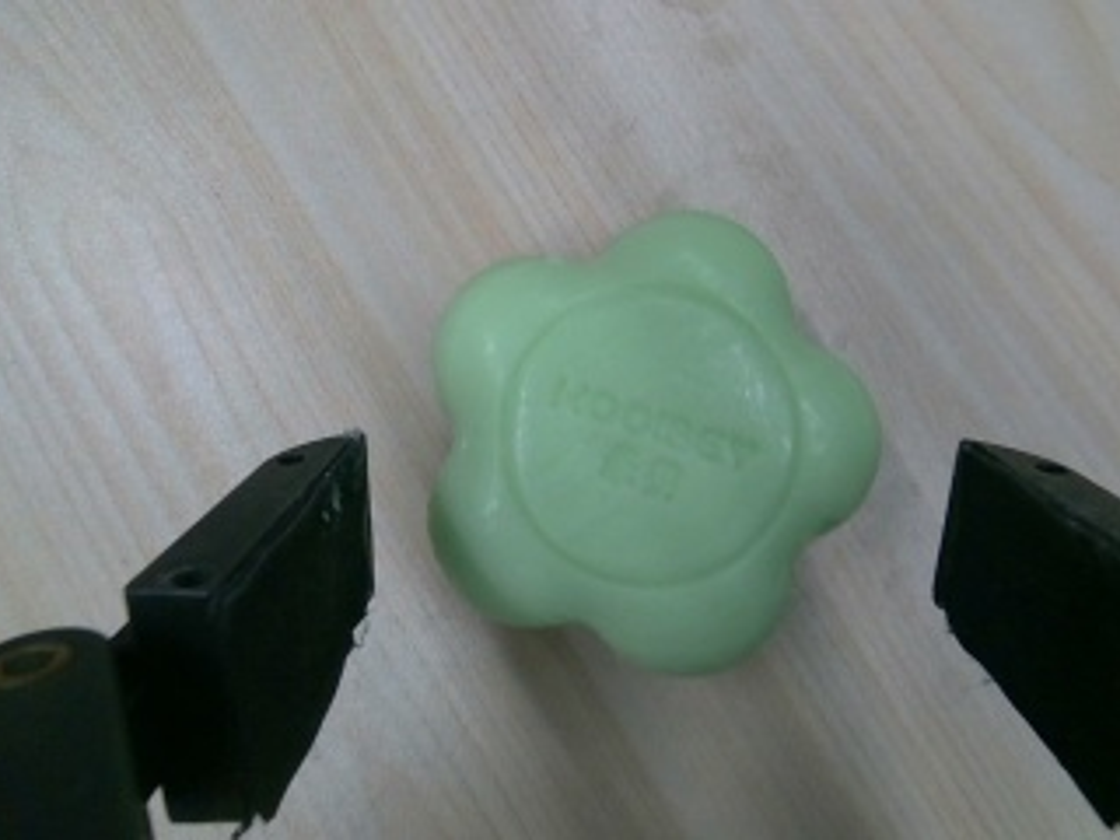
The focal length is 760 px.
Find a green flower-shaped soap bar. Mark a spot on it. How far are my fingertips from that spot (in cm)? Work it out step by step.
Where the fingertips would meet: pixel (639, 463), depth: about 11.2 cm
Green flower-shaped soap bar: pixel (666, 446), depth: about 10.0 cm
Forward = object depth - fingertip depth = 10.0 - 11.2 = -1.2 cm
Right of the fingertips: about 0.3 cm
Down from the fingertips: about -0.3 cm
Total distance = sqrt(forward^2 + right^2 + down^2) = sqrt((-1.2)^2 + 0.3^2 + (-0.3)^2) = 1.3 cm
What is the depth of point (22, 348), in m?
0.132
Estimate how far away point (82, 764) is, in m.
0.050
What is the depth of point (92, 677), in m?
0.058
